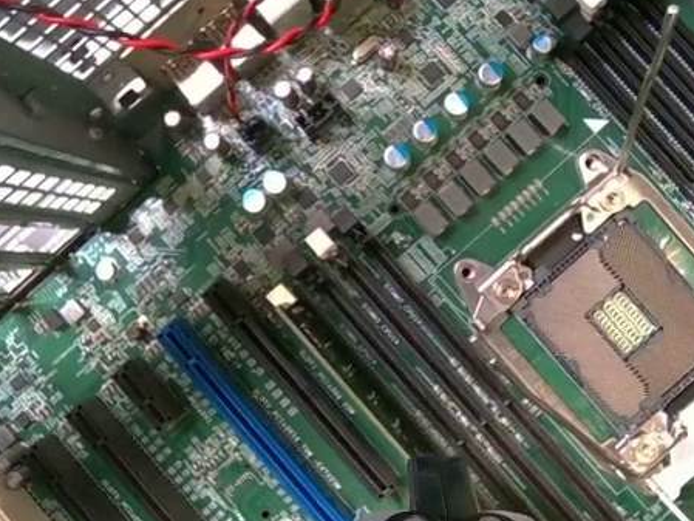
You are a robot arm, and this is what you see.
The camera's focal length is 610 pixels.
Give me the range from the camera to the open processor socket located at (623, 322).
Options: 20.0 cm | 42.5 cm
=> 20.0 cm
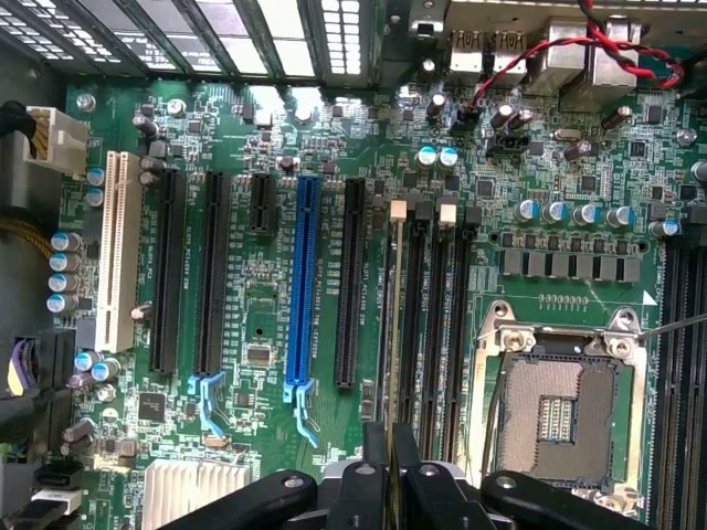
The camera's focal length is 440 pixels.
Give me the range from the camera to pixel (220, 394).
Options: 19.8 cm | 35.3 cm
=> 19.8 cm
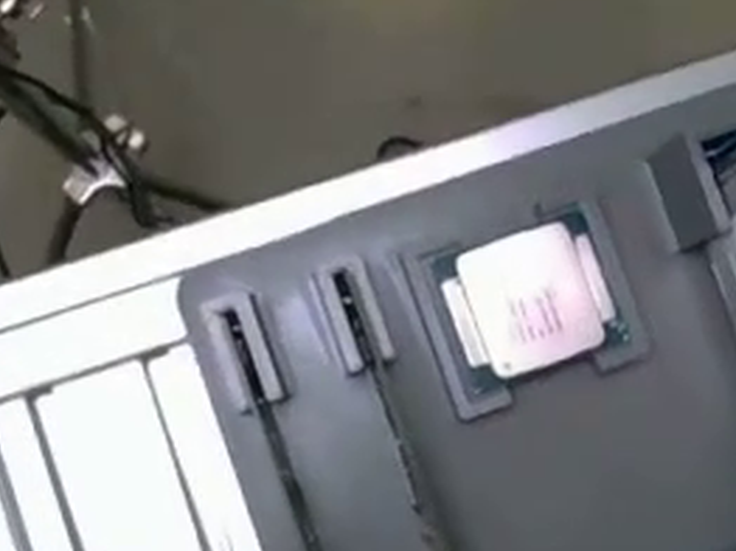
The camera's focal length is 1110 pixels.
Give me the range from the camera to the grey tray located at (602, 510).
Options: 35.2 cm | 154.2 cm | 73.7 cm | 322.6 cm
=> 35.2 cm
